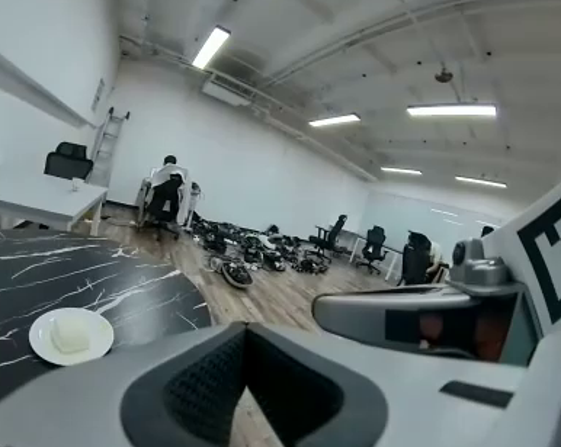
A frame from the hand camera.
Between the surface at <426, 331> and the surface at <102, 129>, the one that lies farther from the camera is the surface at <102, 129>.
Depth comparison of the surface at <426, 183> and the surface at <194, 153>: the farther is the surface at <426, 183>.
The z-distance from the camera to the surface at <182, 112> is 378 cm.
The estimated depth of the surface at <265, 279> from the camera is 279 cm.
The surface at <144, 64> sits 312 cm from the camera.
